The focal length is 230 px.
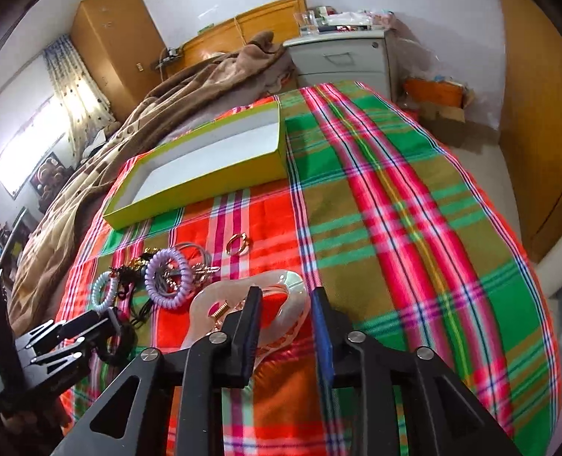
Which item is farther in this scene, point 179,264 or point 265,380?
point 179,264

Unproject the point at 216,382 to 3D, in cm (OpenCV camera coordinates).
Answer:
(-2.1, 4.9, 5.9)

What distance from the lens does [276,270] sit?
15.7 centimetres

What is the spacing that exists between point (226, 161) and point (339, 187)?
0.159 metres

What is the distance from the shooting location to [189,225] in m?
0.226

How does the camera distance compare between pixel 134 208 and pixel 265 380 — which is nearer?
pixel 265 380

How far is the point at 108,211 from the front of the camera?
0.277 metres

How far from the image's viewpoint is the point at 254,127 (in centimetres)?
32.3

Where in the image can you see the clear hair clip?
(297,293)

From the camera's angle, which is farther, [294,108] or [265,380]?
[294,108]

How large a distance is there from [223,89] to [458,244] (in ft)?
2.434

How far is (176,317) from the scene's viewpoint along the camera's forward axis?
0.528ft

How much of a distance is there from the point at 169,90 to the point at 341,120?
1408mm

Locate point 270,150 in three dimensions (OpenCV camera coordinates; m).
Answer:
(-0.013, -0.095, 0.269)

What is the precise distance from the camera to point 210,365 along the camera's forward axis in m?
0.061

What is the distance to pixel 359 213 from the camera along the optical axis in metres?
0.173

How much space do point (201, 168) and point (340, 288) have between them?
0.247 metres

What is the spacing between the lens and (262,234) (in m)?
0.189
